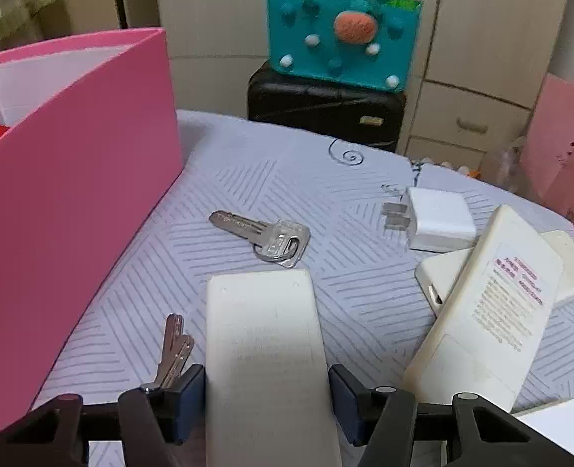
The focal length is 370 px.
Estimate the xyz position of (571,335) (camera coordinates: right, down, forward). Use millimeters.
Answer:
(184, 56, 181)

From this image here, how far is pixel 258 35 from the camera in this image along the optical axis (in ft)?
2.916

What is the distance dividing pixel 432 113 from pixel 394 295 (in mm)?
950

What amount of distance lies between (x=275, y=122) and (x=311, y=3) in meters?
0.294

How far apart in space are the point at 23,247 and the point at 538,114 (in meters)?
0.971

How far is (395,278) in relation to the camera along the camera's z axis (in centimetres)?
20.9

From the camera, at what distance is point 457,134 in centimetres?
101.6

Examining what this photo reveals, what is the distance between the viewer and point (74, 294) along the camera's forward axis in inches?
6.69

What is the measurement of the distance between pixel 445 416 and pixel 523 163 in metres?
0.921

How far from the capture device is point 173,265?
0.208 meters

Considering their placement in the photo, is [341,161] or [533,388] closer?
[533,388]

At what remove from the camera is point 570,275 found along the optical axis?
197 millimetres

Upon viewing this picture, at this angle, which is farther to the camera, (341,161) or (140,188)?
(341,161)

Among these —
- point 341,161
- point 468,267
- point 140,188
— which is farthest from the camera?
point 341,161

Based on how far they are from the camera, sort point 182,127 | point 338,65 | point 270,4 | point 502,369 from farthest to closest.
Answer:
point 338,65 > point 270,4 > point 182,127 > point 502,369

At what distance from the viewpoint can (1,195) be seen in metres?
0.112

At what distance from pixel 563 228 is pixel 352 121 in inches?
23.74

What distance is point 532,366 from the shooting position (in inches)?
6.62

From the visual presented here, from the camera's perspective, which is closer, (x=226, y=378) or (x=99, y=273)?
(x=226, y=378)

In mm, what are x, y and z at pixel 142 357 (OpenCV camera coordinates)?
(-71, 59, 166)

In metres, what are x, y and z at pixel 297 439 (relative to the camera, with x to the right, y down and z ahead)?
(0.004, 0.067, 0.109)

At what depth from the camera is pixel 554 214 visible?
270 mm
